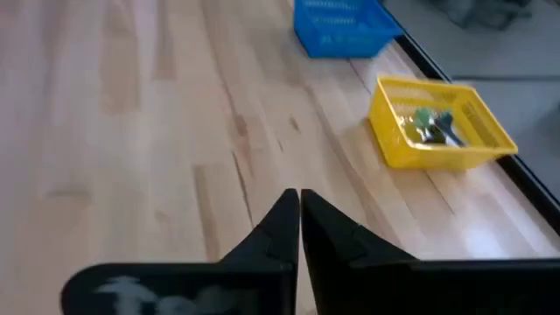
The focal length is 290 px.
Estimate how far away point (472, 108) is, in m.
0.381
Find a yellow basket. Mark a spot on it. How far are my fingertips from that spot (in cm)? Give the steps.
Where the fingertips would meet: pixel (305, 204), depth ≈ 10.9 cm
Yellow basket: pixel (403, 94), depth ≈ 37.7 cm
Ahead = object depth - fingertip depth = 37.7 - 10.9 = 26.8 cm
Right of the fingertips ≈ 15.7 cm
Down from the fingertips ≈ -10.0 cm
Straight-line distance = √(ahead² + right² + down²) = √(26.8² + 15.7² + (-10.0)²) = 32.6 cm
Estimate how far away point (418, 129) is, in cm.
38.7
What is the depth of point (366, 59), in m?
0.474
